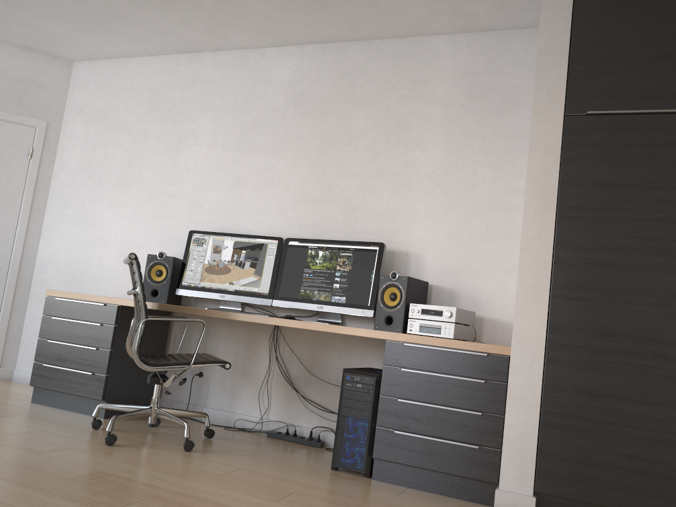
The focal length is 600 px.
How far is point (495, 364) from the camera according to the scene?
285cm

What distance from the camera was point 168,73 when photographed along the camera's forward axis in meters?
4.68

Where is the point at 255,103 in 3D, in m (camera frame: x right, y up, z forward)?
(-0.60, 1.09, 4.33)

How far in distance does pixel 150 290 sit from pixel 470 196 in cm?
221

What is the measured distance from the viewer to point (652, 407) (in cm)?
259

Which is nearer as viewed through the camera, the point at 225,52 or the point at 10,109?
the point at 225,52

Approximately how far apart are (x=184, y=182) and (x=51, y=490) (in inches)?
104

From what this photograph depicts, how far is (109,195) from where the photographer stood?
4697 millimetres

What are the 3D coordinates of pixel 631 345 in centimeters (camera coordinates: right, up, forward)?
(130, -41, 265)

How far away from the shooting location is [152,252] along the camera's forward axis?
4452 millimetres

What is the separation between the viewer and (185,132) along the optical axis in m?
4.52

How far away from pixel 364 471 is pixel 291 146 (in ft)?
7.28

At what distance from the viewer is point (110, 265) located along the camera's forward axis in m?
4.58

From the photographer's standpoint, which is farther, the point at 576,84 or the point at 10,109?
the point at 10,109

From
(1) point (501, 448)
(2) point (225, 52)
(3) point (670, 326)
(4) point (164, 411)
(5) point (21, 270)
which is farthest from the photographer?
(5) point (21, 270)

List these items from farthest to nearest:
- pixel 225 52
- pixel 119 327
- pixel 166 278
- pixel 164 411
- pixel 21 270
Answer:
pixel 21 270, pixel 225 52, pixel 166 278, pixel 119 327, pixel 164 411

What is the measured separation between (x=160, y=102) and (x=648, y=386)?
3.85 meters

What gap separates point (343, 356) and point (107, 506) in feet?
6.13

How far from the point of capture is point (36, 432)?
3122 millimetres

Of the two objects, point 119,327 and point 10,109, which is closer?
point 119,327

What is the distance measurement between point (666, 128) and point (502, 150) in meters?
1.01

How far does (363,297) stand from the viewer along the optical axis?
359cm

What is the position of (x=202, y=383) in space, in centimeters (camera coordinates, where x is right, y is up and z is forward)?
(-93, -90, 411)
